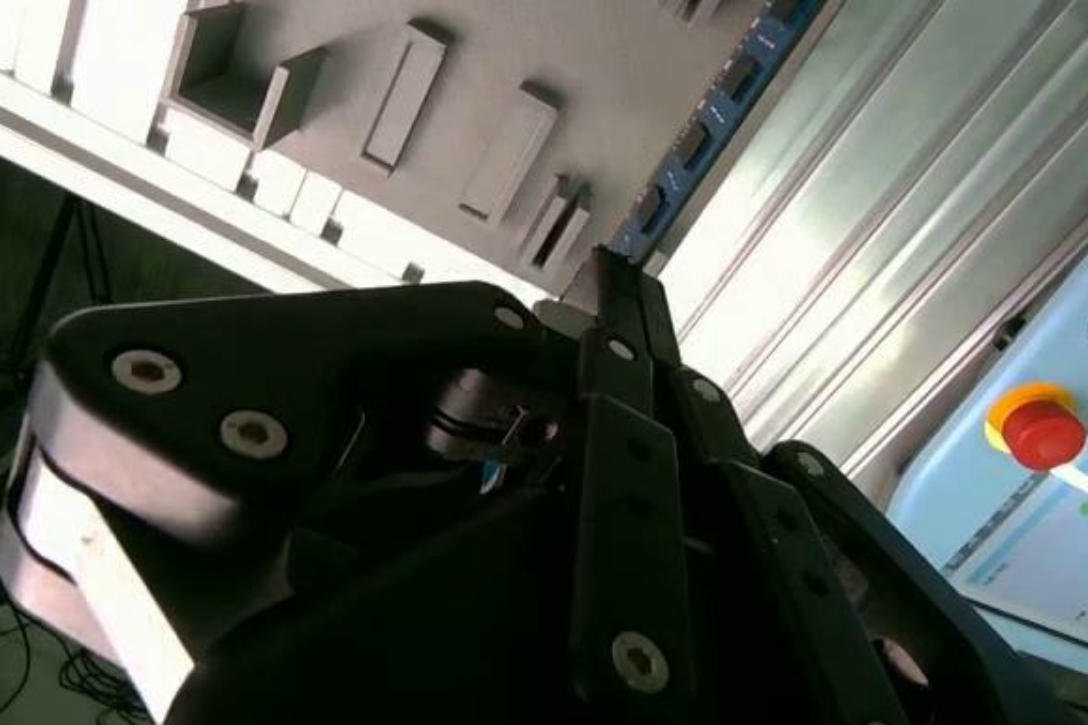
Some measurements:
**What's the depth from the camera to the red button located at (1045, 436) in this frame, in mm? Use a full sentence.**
The red button located at (1045, 436) sits 305 millimetres from the camera.

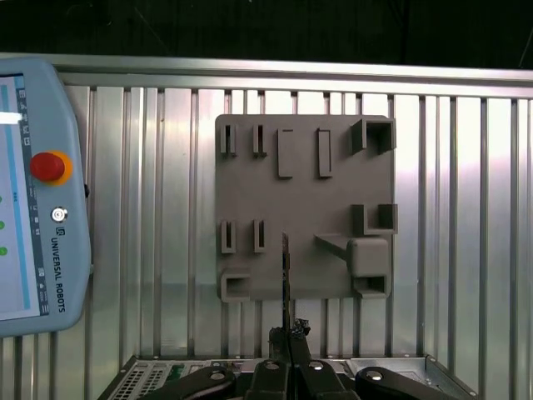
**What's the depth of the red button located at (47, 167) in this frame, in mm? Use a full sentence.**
The red button located at (47, 167) sits 328 millimetres from the camera.

